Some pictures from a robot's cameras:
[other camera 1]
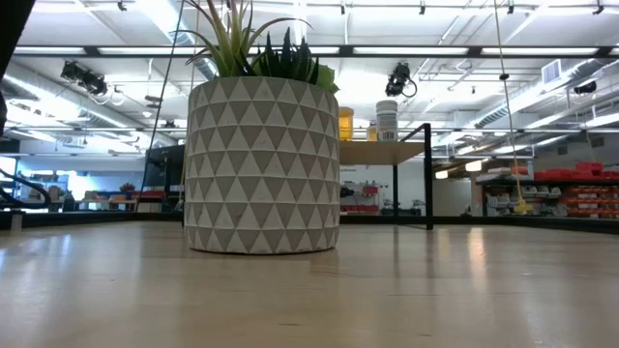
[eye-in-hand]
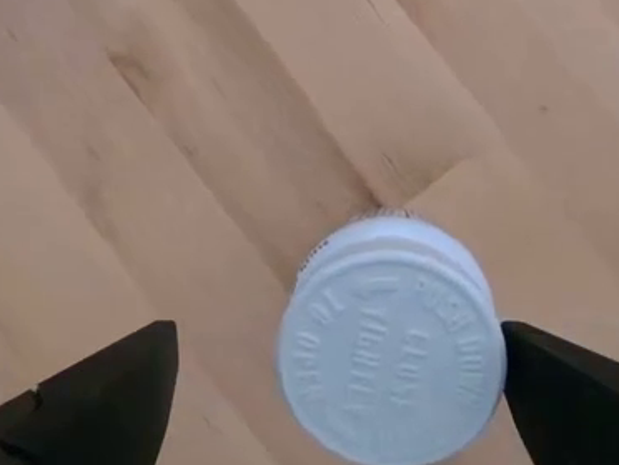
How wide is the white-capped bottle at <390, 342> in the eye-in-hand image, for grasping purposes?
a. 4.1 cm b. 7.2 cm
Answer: a
